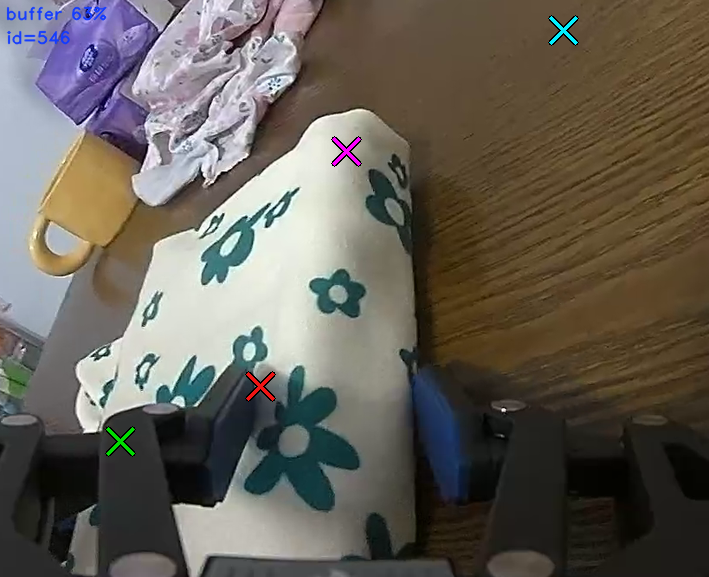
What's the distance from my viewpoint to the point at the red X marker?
0.162 m
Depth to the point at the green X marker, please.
0.083 m
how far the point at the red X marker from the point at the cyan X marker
0.157 m
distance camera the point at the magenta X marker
0.200 m
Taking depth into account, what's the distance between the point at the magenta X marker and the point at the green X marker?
0.137 m
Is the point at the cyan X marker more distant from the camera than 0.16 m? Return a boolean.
true
